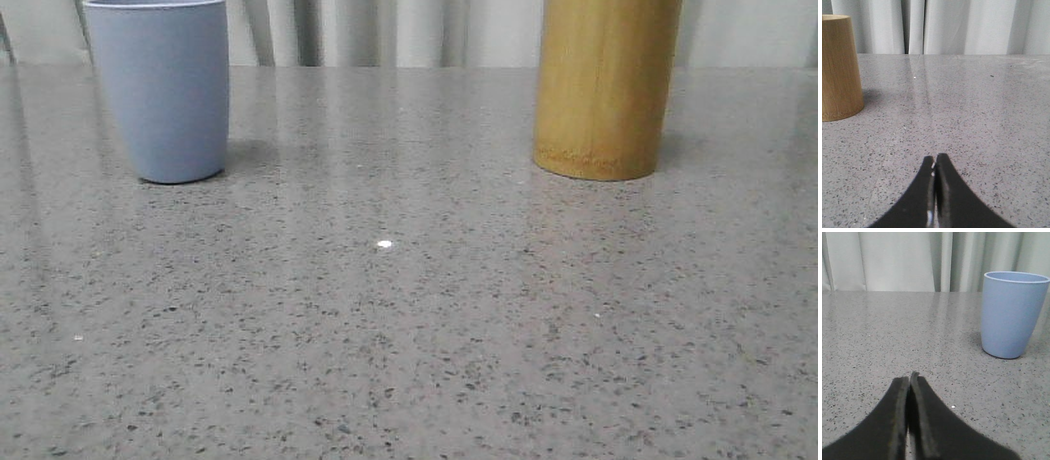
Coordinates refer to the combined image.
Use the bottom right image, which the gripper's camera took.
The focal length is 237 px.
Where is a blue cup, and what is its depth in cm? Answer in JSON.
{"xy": [1013, 313], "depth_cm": 28.6}
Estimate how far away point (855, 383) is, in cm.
26.5
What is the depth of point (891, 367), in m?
0.297
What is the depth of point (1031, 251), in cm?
67.9
